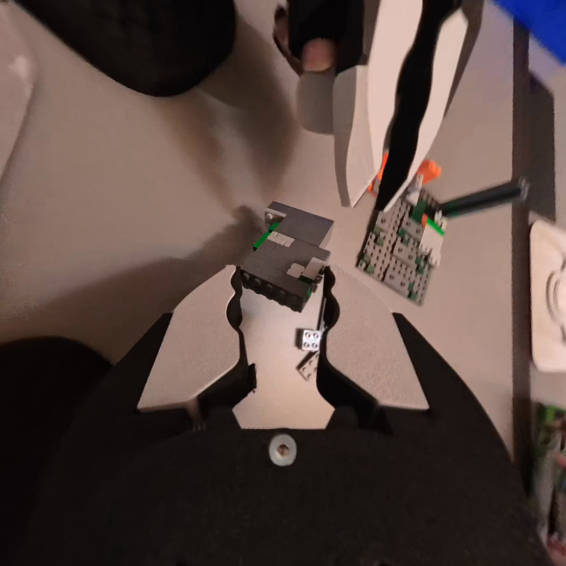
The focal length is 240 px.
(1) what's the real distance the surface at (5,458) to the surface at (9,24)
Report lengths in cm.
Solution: I'd say 24.8 cm.
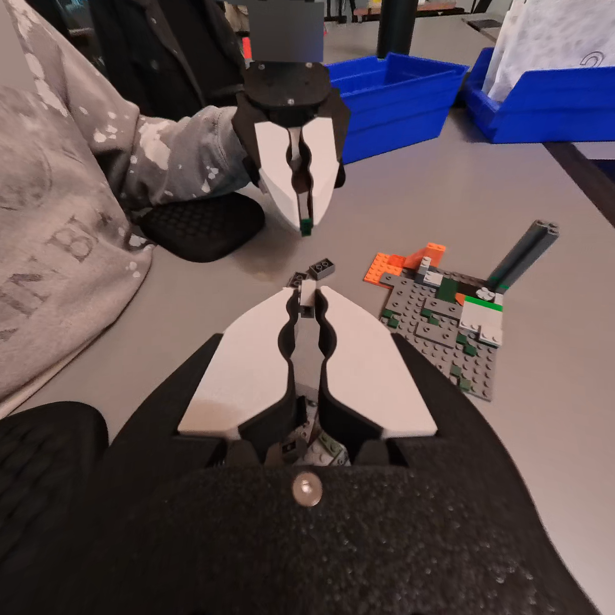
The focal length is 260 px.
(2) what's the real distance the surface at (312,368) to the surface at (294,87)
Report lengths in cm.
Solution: I'd say 23.5 cm.
